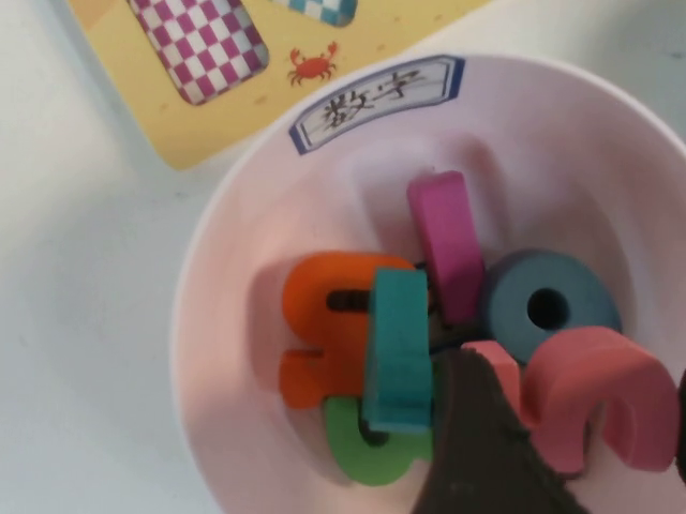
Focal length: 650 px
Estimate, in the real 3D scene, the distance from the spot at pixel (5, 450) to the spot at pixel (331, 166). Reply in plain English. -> Somewhere around 113 mm.
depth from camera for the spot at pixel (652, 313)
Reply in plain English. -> Looks like 159 mm.
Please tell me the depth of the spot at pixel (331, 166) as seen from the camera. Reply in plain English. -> Close to 165 mm.
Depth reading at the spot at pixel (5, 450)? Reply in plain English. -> Estimated at 171 mm.
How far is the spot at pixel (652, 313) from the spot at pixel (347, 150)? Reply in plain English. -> I'd say 84 mm.
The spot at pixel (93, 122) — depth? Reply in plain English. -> It's roughly 169 mm from the lens.
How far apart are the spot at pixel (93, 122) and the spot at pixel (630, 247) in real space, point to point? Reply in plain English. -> About 138 mm.
